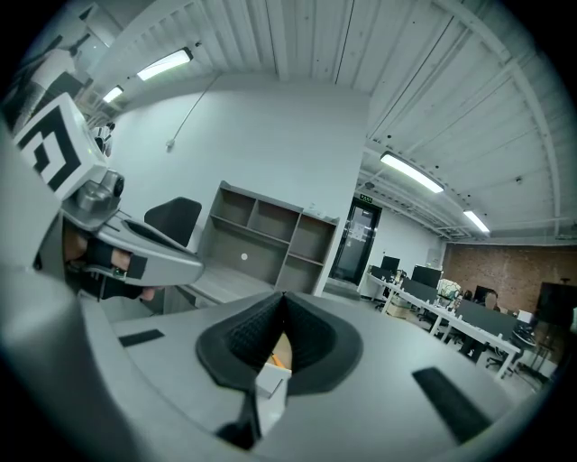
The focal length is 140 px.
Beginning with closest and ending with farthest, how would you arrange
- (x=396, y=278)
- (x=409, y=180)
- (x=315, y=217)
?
1. (x=315, y=217)
2. (x=409, y=180)
3. (x=396, y=278)

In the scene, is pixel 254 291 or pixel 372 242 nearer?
pixel 254 291

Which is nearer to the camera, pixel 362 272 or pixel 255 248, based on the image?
pixel 255 248

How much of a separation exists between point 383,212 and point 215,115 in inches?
169.68

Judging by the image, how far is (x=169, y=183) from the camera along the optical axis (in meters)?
1.07

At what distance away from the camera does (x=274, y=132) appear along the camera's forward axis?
103.1cm

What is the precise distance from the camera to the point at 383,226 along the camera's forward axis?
3.42 metres

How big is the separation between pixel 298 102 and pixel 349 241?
344.6 cm

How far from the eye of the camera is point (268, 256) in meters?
1.01

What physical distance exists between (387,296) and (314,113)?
3.82 metres

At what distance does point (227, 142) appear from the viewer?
105.2 centimetres

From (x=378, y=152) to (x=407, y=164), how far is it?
1.685 ft

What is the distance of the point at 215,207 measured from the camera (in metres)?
0.94

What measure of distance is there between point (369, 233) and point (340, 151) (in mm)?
3302

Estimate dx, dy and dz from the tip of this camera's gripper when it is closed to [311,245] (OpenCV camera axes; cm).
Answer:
(18.7, 7.4, 88.4)

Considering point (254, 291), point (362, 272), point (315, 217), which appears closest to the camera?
point (254, 291)

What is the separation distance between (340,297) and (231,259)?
3054mm

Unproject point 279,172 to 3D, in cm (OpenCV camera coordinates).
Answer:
(-5.7, -43.6, 101.1)

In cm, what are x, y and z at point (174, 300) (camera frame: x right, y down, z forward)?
(-75.8, 47.9, 69.5)

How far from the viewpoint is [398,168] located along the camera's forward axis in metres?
1.50

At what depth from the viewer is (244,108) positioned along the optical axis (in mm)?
1066

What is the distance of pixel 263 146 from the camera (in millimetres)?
1029

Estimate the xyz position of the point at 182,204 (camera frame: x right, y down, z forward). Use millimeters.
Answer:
(-664, -155, 731)

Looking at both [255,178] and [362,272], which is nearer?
[255,178]

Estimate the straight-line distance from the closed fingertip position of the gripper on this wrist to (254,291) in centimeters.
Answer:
75.2

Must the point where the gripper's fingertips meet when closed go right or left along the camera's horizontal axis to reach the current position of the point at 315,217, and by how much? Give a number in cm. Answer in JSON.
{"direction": "right", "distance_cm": 19.1}

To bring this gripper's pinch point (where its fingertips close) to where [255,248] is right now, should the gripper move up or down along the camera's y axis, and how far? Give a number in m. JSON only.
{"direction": "down", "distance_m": 0.098}
